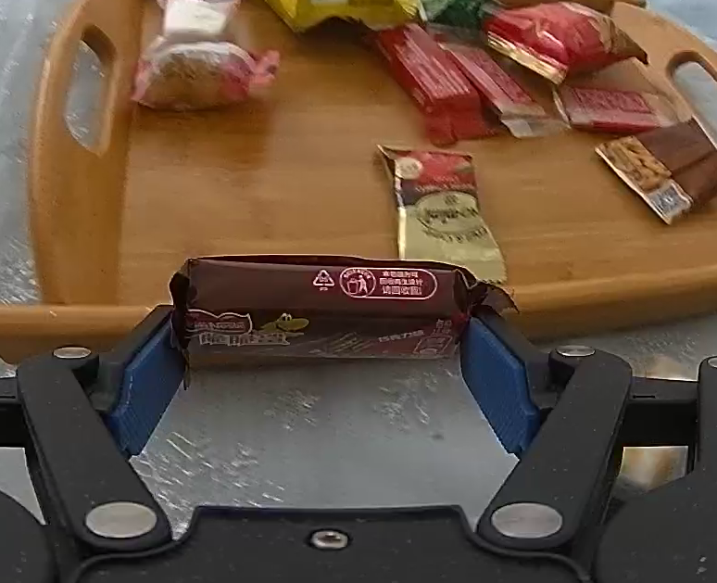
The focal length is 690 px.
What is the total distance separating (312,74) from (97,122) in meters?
0.109

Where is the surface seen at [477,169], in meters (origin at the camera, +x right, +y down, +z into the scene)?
(0.052, -0.053, 0.297)

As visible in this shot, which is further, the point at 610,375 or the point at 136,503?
the point at 610,375

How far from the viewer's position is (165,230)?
0.813 ft

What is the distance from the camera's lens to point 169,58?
27.4 cm

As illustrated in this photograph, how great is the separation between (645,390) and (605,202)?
0.215 metres

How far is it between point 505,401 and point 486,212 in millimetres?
174

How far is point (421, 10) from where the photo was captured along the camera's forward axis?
35.8 cm

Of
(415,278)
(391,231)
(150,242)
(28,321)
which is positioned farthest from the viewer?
(391,231)

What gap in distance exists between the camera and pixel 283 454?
0.671 ft

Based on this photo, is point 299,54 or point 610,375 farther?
point 299,54

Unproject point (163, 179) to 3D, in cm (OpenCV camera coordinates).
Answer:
(-7.7, -4.3, 26.4)

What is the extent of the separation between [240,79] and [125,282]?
0.102 meters

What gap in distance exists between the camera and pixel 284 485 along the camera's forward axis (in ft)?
0.650

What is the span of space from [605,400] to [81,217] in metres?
0.192

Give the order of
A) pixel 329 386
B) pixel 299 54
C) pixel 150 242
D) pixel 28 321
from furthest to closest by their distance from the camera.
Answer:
pixel 299 54
pixel 150 242
pixel 329 386
pixel 28 321

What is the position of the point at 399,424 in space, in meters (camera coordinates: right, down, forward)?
(0.013, 0.043, 0.218)

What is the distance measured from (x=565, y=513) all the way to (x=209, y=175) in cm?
22.8

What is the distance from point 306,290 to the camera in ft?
0.480

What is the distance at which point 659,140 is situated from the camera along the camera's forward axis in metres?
0.313

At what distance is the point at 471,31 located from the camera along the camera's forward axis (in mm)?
353

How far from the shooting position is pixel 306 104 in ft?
1.007

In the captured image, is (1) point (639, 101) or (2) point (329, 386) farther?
(1) point (639, 101)
